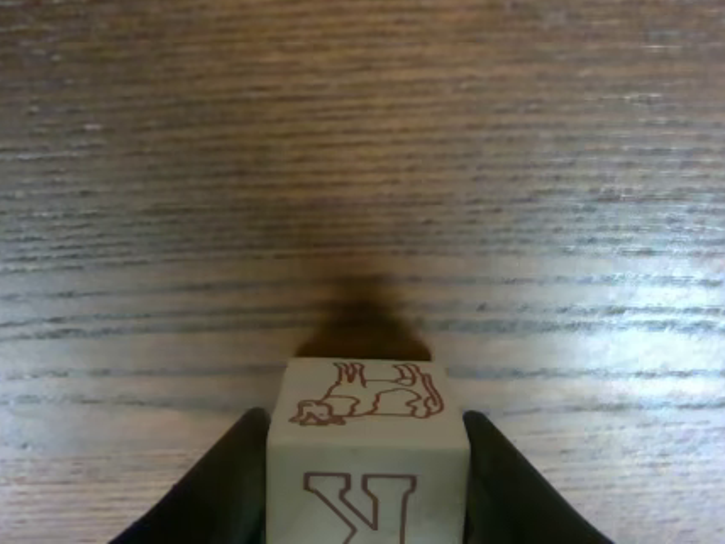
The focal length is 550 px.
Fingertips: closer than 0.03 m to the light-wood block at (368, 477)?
yes
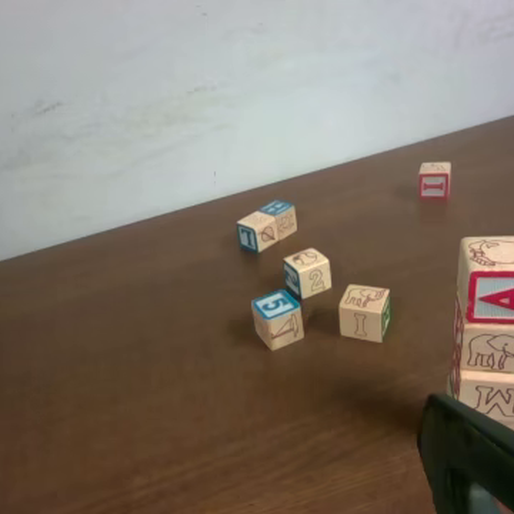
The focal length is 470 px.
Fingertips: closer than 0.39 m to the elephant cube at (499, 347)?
yes
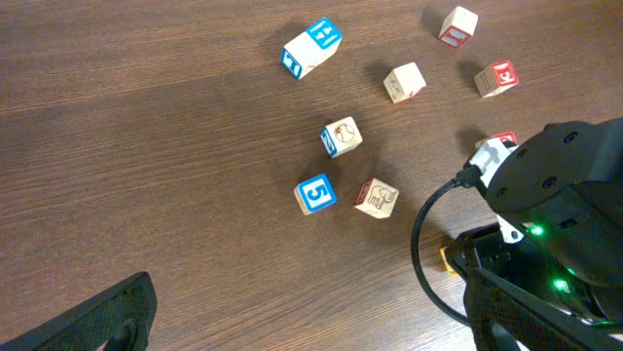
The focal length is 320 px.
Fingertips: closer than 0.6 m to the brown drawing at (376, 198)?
yes
